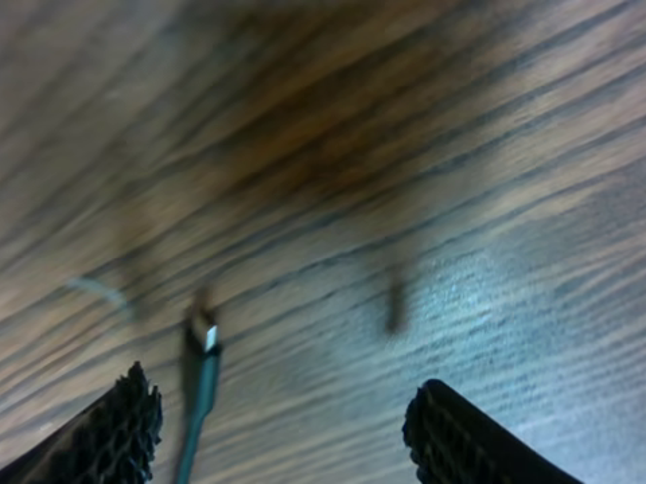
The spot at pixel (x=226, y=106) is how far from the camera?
Around 8.8 cm.

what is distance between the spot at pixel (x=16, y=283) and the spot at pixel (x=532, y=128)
Around 12.5 cm.

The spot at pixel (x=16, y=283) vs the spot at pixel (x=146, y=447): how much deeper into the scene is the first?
Around 2.4 cm.

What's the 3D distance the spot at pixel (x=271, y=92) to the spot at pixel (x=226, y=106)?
Around 1.0 cm.

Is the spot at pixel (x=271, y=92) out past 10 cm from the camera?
No.

